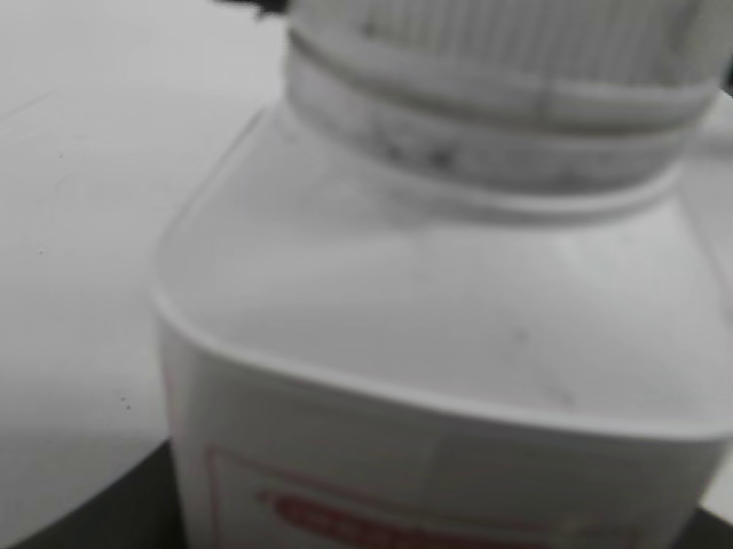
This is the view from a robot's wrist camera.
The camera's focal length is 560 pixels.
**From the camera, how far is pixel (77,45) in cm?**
35.9

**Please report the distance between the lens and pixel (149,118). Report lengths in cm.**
28.4

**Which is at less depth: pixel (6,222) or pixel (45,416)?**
pixel (45,416)

